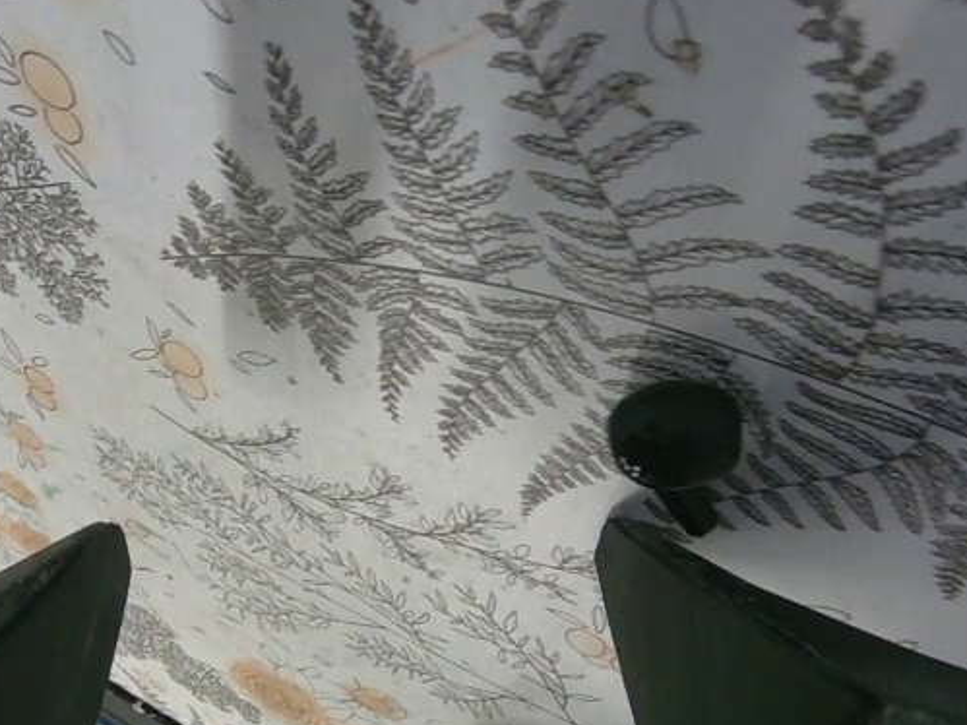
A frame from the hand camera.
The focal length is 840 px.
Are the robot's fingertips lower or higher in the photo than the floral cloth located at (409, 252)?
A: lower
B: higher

A

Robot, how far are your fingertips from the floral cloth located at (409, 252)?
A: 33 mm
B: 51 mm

B

